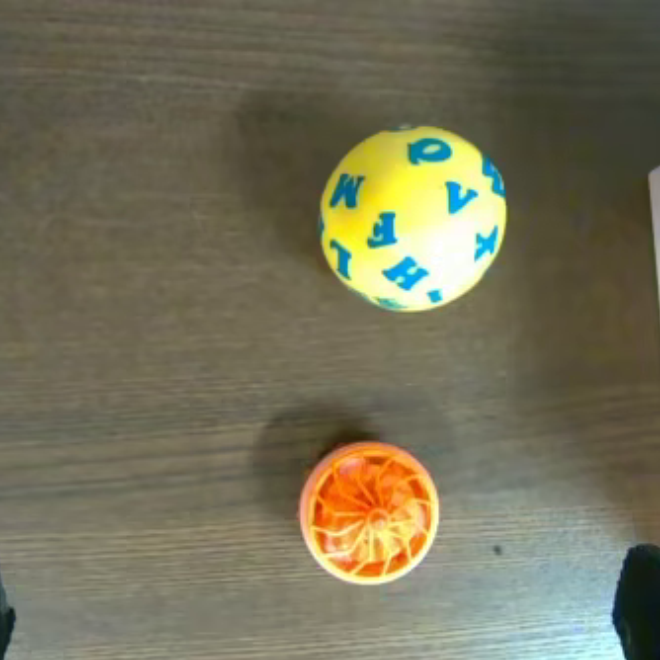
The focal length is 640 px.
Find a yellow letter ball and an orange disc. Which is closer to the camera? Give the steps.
Yellow letter ball: pixel (415, 190), depth: about 20.4 cm
Orange disc: pixel (370, 496), depth: about 23.3 cm
Compare the depths: 20.4 < 23.3
Closer to the camera: yellow letter ball
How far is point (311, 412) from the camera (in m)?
0.260
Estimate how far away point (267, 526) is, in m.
0.255
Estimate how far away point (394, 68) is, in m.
0.274
